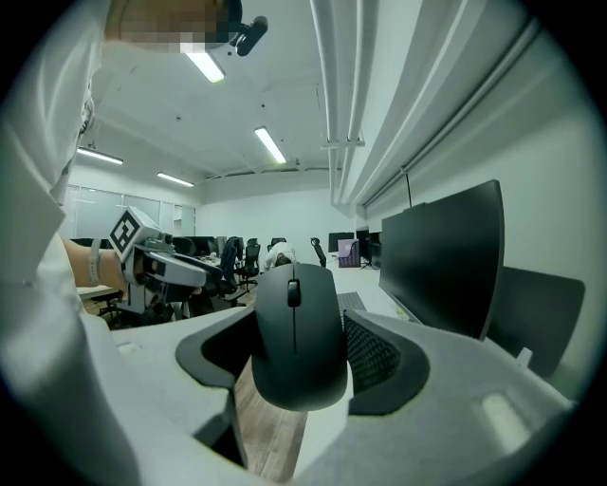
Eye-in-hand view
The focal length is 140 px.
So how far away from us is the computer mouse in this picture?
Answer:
Roughly 92 mm.
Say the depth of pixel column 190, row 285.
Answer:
Roughly 163 mm.
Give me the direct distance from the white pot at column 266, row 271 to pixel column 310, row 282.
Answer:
Can't see any white pot.
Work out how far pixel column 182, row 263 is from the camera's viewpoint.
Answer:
Roughly 171 mm.
